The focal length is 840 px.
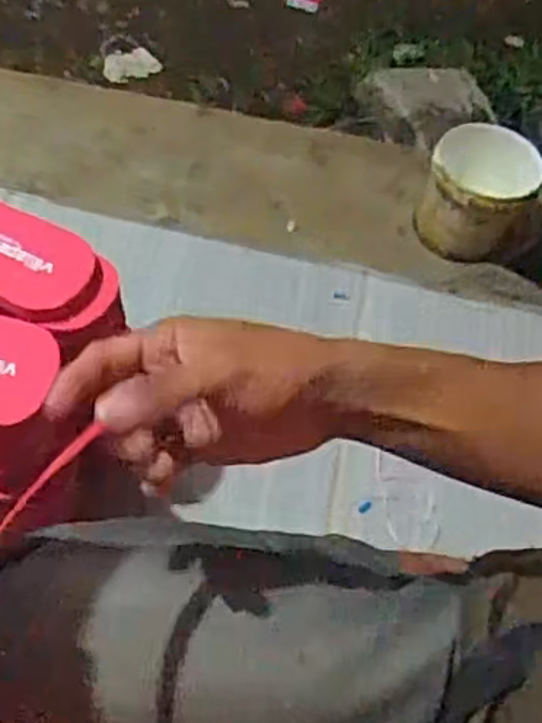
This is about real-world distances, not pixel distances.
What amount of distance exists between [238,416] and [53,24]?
4.779 ft

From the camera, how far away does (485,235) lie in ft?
3.561

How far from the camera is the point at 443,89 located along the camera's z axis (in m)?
1.497

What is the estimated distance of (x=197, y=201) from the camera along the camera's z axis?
112.2 cm

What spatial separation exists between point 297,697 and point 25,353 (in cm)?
26.4

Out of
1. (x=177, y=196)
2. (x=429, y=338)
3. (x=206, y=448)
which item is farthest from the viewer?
(x=177, y=196)

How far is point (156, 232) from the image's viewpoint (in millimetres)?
888

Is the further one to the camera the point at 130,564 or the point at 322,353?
the point at 130,564

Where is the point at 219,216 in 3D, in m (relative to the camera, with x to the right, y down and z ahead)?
(-0.071, -0.193, 1.107)

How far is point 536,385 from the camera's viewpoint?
407 mm

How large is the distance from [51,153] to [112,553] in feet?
2.530

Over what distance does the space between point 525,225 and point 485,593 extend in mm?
695

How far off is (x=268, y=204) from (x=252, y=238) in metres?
0.058

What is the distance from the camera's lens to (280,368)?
0.362 meters

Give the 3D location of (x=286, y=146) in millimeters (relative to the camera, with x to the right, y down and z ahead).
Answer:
(18, -300, 1172)

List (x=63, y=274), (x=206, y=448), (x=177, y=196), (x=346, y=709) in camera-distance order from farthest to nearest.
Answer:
(x=177, y=196) → (x=63, y=274) → (x=346, y=709) → (x=206, y=448)

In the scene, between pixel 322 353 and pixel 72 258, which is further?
pixel 72 258

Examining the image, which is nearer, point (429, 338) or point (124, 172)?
point (429, 338)

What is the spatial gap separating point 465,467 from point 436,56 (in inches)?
48.73

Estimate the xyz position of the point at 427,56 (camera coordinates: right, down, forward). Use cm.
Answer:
(26.3, -52.7, 147.8)

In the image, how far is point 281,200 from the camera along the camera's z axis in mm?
1133

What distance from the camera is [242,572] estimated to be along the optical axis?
1.512ft

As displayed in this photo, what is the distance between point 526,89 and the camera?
1547 mm
